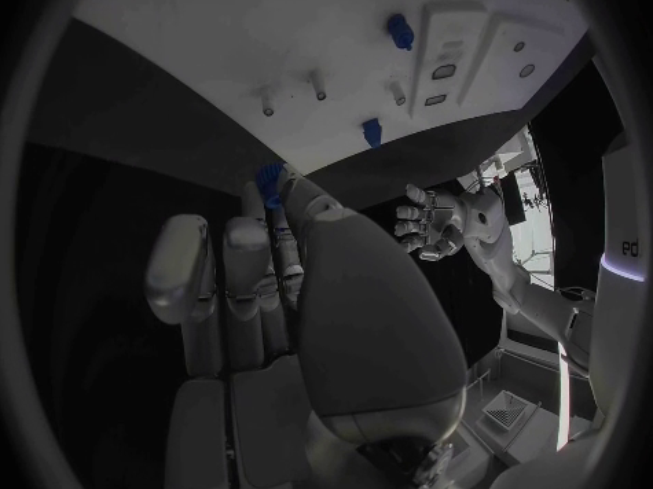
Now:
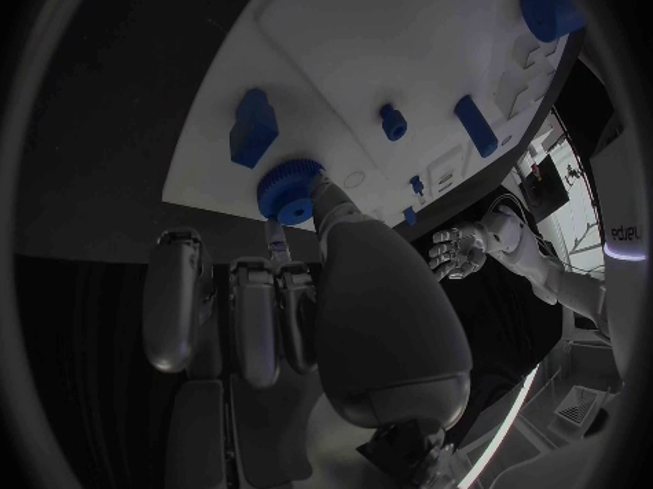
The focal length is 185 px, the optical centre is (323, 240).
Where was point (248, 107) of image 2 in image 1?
moved
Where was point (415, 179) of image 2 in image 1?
[400, 19]
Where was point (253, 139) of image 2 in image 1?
moved
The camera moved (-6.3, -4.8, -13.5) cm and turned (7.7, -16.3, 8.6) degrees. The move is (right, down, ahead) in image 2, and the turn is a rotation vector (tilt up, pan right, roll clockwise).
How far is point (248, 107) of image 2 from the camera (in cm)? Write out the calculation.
Match in image 1: it moved, so can't triangulate
Depth by eye ≈ 6.8 cm
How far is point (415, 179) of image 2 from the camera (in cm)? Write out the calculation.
Match in image 1: (400, 19)
Lens distortion: too large to triangulate
Depth by eye ≈ 21.5 cm
